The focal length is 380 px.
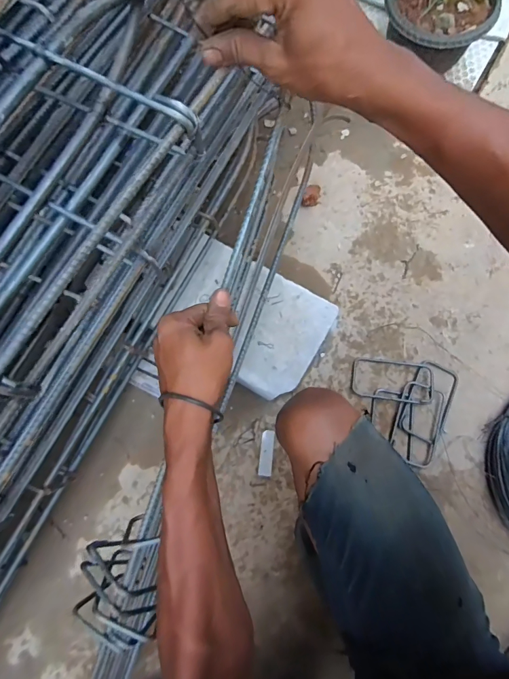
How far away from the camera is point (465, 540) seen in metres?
0.64

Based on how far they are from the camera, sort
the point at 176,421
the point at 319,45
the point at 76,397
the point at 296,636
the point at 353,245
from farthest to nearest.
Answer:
1. the point at 353,245
2. the point at 296,636
3. the point at 76,397
4. the point at 176,421
5. the point at 319,45

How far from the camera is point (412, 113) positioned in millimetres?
261

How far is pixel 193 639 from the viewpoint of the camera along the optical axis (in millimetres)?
287

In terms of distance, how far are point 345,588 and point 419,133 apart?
17.17 inches

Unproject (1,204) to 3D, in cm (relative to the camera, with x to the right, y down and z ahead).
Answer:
(-25.9, -13.8, 39.2)

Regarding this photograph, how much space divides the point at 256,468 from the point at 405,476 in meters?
0.31

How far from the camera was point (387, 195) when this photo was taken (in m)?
0.81

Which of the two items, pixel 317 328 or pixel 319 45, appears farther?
pixel 317 328

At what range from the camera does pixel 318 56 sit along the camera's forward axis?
254 millimetres

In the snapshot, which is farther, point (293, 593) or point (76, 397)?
point (293, 593)

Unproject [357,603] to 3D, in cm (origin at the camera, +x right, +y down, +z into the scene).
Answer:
(11.1, 28.3, 41.2)

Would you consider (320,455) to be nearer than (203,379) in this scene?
No

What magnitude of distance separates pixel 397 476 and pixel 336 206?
0.58 meters

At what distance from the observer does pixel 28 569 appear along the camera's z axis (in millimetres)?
640

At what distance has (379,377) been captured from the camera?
71.3 cm

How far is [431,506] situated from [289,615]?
0.35 m

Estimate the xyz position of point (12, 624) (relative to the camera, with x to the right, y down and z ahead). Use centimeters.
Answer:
(-38.5, 45.3, 60.9)

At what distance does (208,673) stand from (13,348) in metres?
0.28

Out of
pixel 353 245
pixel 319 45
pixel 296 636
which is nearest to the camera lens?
pixel 319 45

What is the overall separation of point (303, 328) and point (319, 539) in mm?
338

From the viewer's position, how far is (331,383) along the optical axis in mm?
715

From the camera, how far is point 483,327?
0.74 m
